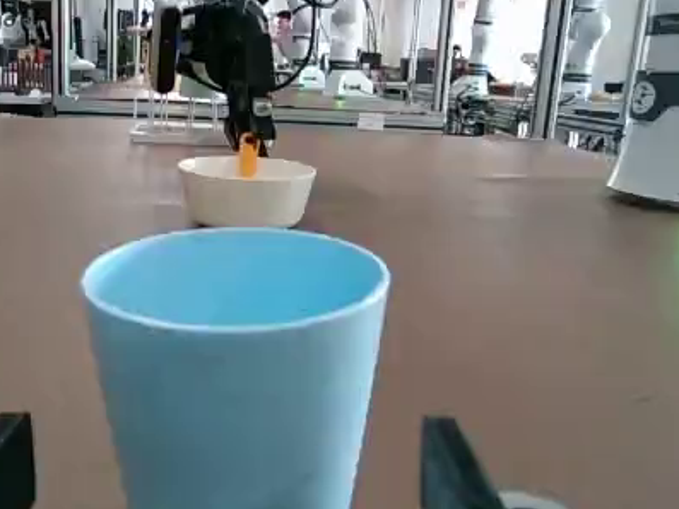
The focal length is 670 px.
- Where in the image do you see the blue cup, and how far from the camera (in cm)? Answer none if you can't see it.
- (238, 421), 15 centimeters
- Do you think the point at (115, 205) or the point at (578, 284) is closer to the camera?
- the point at (578, 284)
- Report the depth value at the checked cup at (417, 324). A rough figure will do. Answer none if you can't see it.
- none
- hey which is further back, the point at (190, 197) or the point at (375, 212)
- the point at (375, 212)
